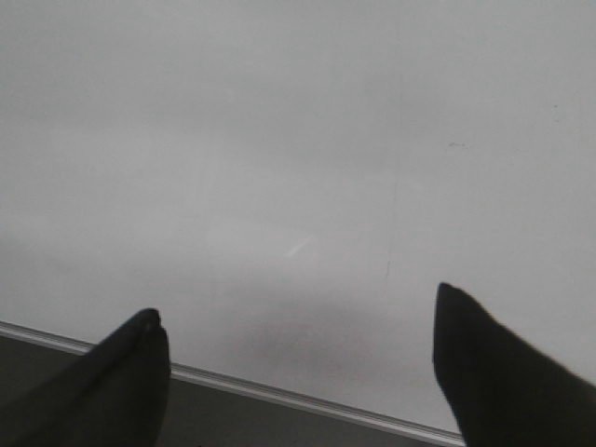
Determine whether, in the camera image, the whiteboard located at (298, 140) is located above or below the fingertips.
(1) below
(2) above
(2) above
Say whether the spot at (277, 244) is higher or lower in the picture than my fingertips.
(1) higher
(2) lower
(1) higher
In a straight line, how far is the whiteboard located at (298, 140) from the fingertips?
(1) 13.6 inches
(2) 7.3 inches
(2) 7.3 inches
